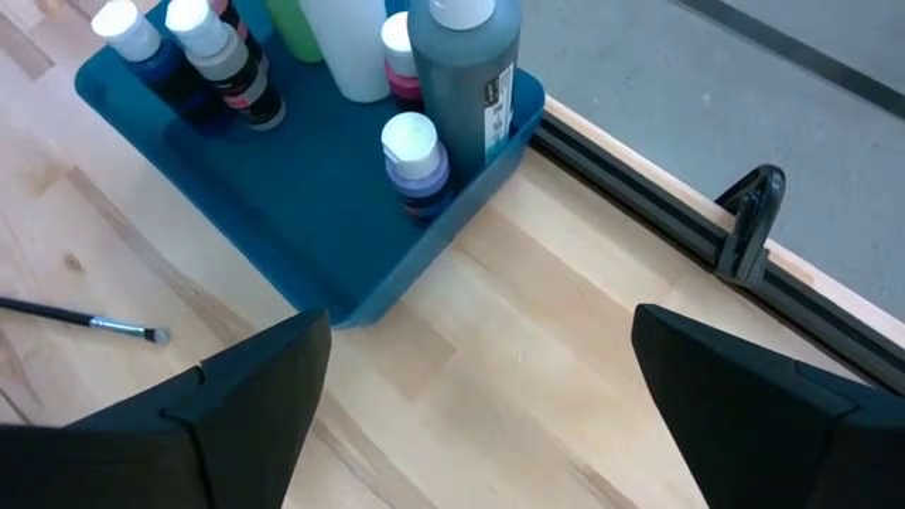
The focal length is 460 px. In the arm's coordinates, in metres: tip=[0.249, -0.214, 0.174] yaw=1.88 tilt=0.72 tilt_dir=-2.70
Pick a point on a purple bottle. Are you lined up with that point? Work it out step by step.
Purple bottle: at (413, 147)
Where the gripper would land if it went straight down: (503, 383)
Offset right in the picture: about -0.038 m
Offset up in the picture: about 0.102 m
Picture right, in the arm's axes = (cos(yaw), sin(yaw)) = (cos(1.88), sin(1.88)) = (-0.304, 0.953)
Picture up, in the arm's axes = (-sin(yaw), cos(yaw)) = (-0.953, -0.304)
Move = offset right * picture right + offset up * picture up = -0.038 * (-0.304, 0.953) + 0.102 * (-0.953, -0.304) = (-0.086, -0.067) m
Target = tip + move = (0.249, -0.214) + (-0.086, -0.067) = (0.163, -0.281) m
Length of the move = sqrt((-0.086)^2 + (-0.067)^2) = 0.109 m
Lined up (within 0.02 m)? 0.109 >= 0.02, so no
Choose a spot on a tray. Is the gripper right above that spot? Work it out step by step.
Tray: at (287, 185)
Where the gripper would land if it went straight down: (503, 383)
Offset right in the picture: about -0.150 m
Offset up in the picture: about 0.139 m
Picture right, in the arm's axes = (cos(yaw), sin(yaw)) = (cos(1.88), sin(1.88)) = (-0.304, 0.953)
Picture up, in the arm's axes = (-sin(yaw), cos(yaw)) = (-0.953, -0.304)
Move = offset right * picture right + offset up * picture up = -0.150 * (-0.304, 0.953) + 0.139 * (-0.953, -0.304) = (-0.087, -0.185) m
Target = tip + move = (0.249, -0.214) + (-0.087, -0.185) = (0.162, -0.399) m
Length of the move = sqrt((-0.087)^2 + (-0.185)^2) = 0.204 m
Lined up (within 0.02 m)? 0.204 >= 0.02, so no
